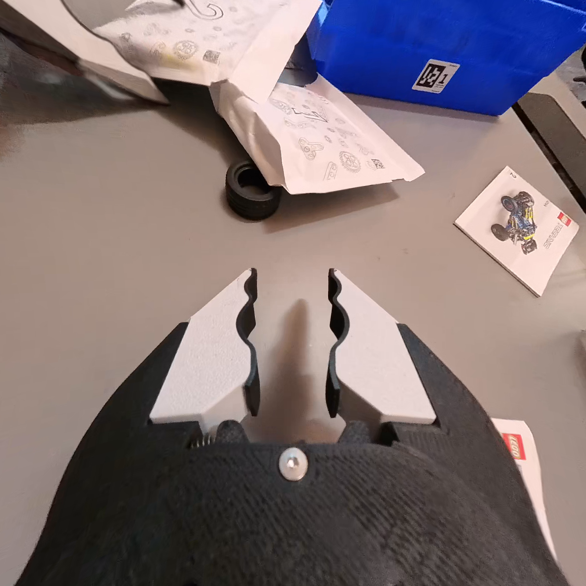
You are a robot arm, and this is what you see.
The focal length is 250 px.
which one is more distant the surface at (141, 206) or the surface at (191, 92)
surface at (191, 92)
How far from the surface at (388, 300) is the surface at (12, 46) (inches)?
15.1
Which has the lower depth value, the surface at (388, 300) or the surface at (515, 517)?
surface at (515, 517)
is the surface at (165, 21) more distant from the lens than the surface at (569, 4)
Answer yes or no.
no
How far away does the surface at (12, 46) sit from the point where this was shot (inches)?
8.2
